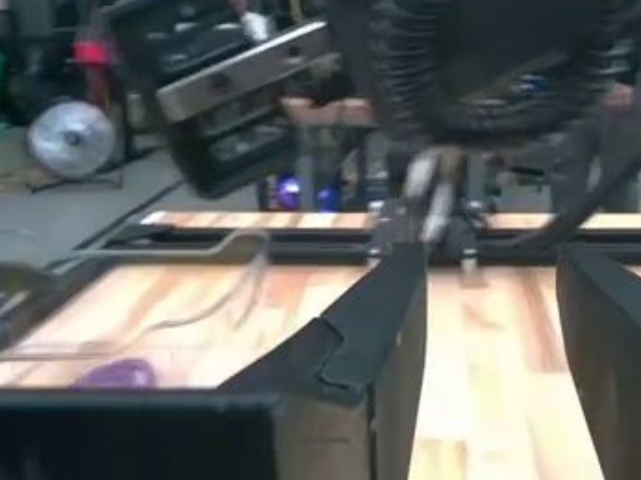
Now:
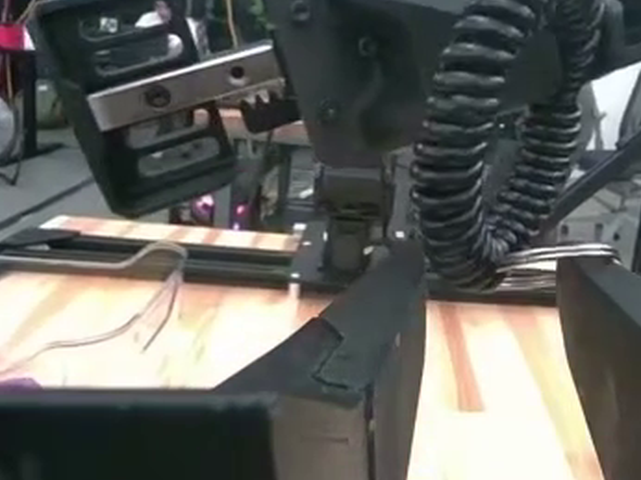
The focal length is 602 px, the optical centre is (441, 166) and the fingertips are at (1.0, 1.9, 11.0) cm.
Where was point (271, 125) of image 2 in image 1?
[327, 100]
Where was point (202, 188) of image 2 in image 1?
[272, 168]
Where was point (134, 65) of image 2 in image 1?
[199, 57]
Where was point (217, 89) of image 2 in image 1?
[276, 71]
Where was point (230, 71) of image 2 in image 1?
[287, 51]
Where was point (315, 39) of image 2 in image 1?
[361, 10]
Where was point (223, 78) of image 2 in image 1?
[280, 59]
